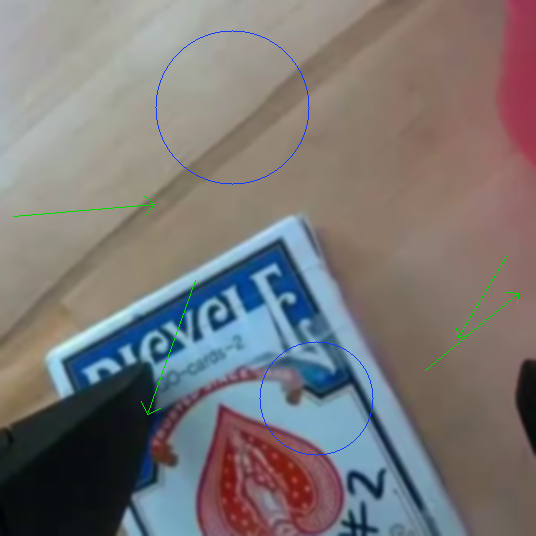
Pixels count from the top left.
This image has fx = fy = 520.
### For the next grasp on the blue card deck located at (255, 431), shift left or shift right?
left

